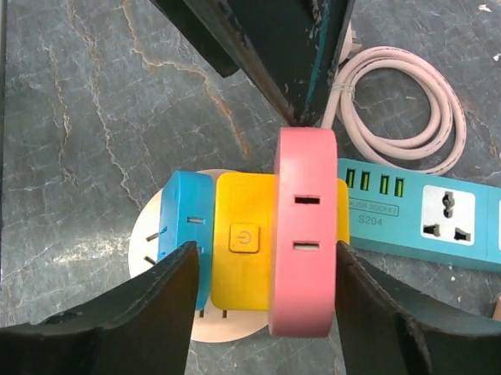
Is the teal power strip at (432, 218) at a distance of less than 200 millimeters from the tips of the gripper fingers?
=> yes
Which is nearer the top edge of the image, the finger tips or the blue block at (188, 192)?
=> the blue block at (188, 192)
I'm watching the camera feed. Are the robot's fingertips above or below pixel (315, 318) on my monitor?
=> above
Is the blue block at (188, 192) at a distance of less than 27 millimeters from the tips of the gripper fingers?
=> no
